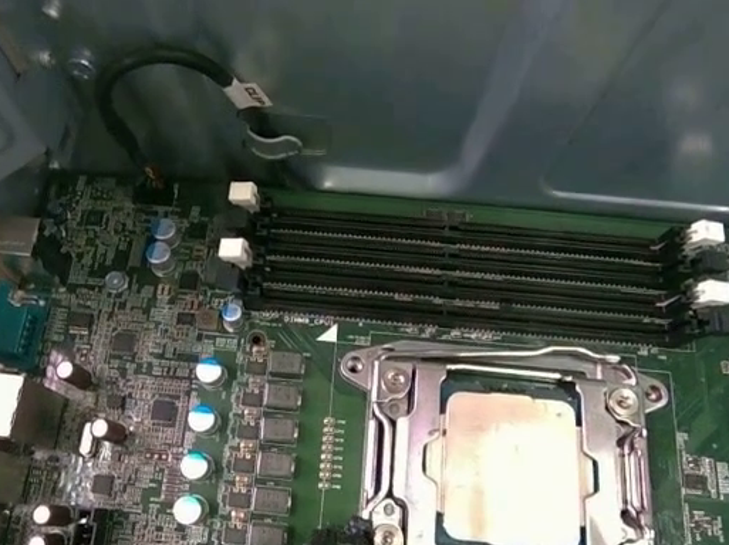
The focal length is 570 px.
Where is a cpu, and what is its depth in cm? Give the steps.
Location: (515, 473)
Edges: (424, 469), (581, 474)
Apparent size = √((581 − 424)² + (474 − 469)²) = 157 px
Real size ≈ 4.6 cm
Distance from the camera = focal length × real size / apparent size = 570 × 4.6 / 157 = 16.7 cm
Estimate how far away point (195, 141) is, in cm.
18.4
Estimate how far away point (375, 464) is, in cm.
16.9
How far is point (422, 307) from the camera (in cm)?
18.7
